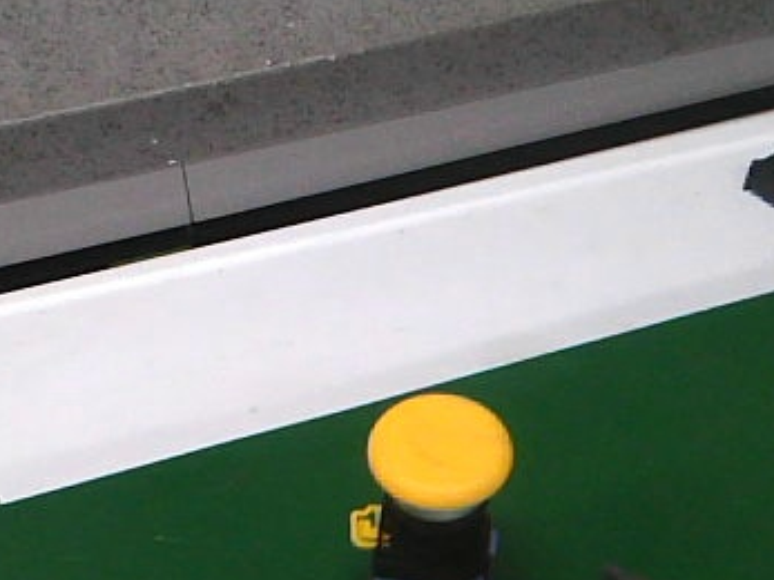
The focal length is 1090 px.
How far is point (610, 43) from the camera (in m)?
0.532
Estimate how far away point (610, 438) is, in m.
0.377
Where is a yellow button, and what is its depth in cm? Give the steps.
Pixel: (442, 449)
Edges: (369, 451), (511, 451)
Size in pixels = 511 - 369 = 142 px
Actual size ≈ 3.7 cm
Distance from the camera = focal length * actual size / size in pixels = 1090 * 3.7 / 142 = 28.4 cm
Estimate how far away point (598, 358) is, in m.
0.401
